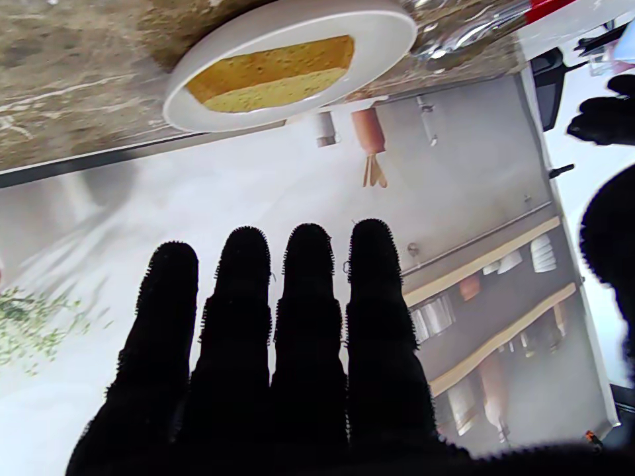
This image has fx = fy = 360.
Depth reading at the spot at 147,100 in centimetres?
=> 37.7
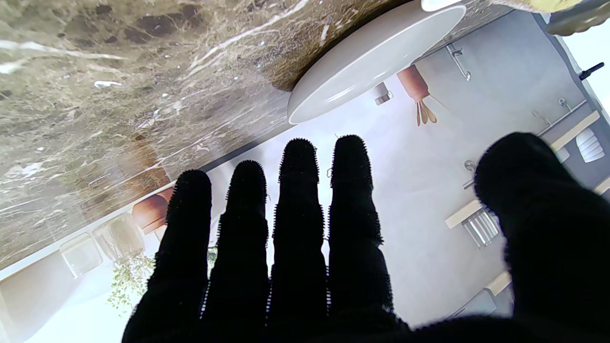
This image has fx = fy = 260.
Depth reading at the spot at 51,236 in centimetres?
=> 44.4
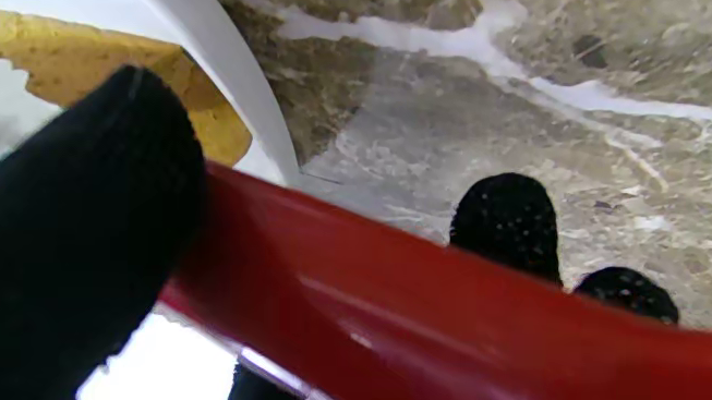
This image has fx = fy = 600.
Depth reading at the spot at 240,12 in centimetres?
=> 17.7
